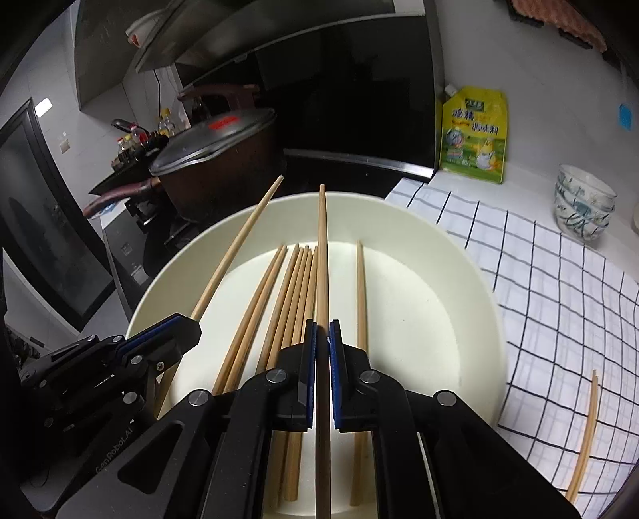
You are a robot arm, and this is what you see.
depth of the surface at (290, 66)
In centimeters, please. 37.0 cm.
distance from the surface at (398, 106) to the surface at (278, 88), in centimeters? They're about 28.1 cm apart.
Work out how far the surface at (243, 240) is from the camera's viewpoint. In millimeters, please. 172 mm.
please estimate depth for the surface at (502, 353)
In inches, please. It's roughly 4.1 in from the lens.
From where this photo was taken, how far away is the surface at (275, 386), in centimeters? Somewhere near 7.3 cm.
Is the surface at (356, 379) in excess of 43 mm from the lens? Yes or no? Yes.
